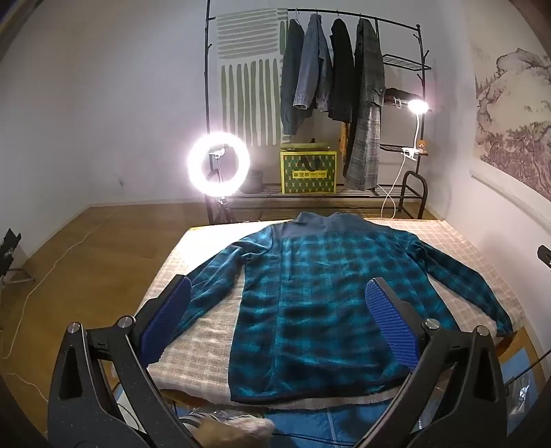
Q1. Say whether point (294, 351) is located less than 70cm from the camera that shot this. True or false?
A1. True.

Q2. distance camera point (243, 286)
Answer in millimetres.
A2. About 539mm.

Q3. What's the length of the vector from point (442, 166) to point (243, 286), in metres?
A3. About 1.767m.

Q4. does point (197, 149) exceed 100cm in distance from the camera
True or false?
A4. False.

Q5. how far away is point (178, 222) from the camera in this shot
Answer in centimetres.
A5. About 152.3cm.

